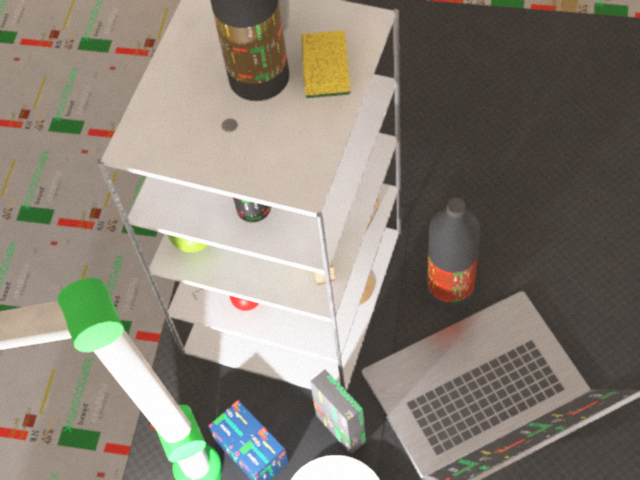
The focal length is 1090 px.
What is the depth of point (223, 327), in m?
1.902
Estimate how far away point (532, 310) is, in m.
2.047
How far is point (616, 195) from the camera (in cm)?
217.6
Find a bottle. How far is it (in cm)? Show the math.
Pixel: (452, 256)
Opposite edges: (428, 253), (477, 255)
Apparent span = √((477 − 428)² + (255 − 253)²) = 49 px
Actual span ≈ 8.6 cm
Depth = focal length × actual span ÷ apparent span = 1090 × 8.6 ÷ 49 = 191.3 cm
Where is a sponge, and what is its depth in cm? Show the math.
Pixel: (325, 64)
Opposite edges: (303, 66), (347, 62)
Apparent span = √((347 − 303)² + (66 − 62)²) = 44 px
Actual span ≈ 6.2 cm
Depth = focal length × actual span ÷ apparent span = 1090 × 6.2 ÷ 44 = 153.6 cm
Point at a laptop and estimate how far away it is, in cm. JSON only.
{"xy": [485, 392], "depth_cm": 197.1}
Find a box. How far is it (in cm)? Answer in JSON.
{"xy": [338, 411], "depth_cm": 181.2}
